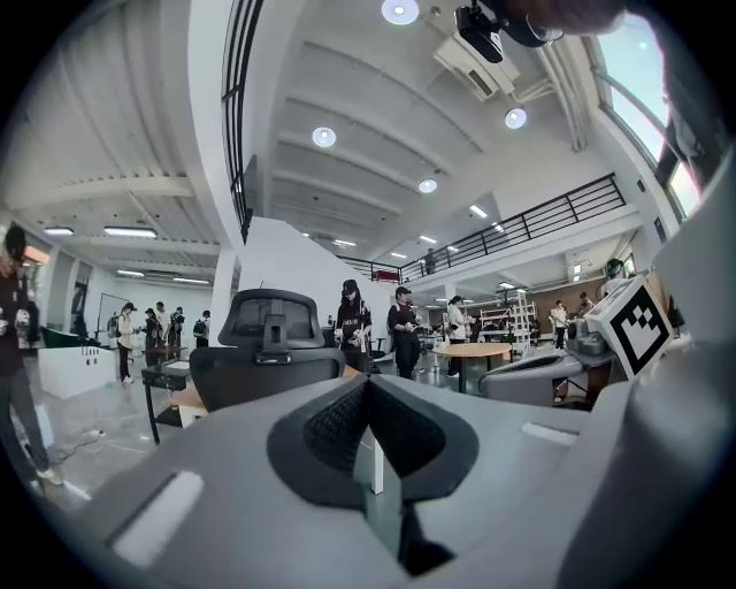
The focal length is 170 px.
Comparing how far the spot at column 372, row 194 and the spot at column 219, row 275 are from the camera, the nearer is the spot at column 219, row 275.
Ranking the spot at column 487, row 214 and the spot at column 301, row 222 by depth, the farther comes out as the spot at column 301, row 222.
In terms of distance to the camera, between the spot at column 360, row 157 and the spot at column 483, row 368 the larger belongs to the spot at column 360, row 157.
The estimated depth of the spot at column 324, row 155 from the camera is 14.3 feet.
The 3D distance between the spot at column 219, row 275 and the spot at column 483, row 368 comes to 18.2 feet.
